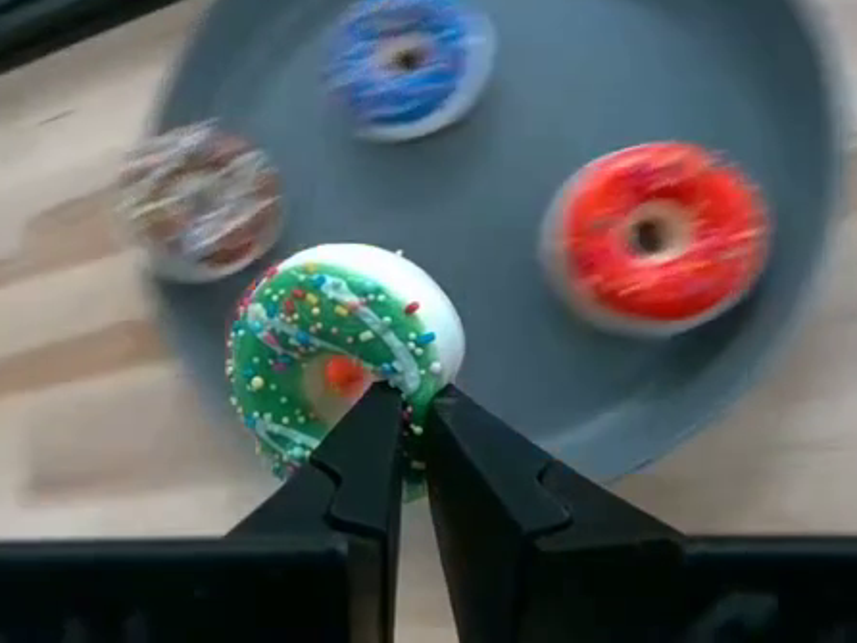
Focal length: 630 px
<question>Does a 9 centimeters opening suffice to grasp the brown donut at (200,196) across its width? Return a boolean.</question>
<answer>true</answer>
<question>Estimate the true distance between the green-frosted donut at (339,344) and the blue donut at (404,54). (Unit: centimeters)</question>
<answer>about 11.6 centimeters</answer>
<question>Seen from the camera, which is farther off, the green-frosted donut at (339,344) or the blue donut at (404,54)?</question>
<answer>the blue donut</answer>
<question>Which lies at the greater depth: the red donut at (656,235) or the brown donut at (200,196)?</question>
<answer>the brown donut</answer>
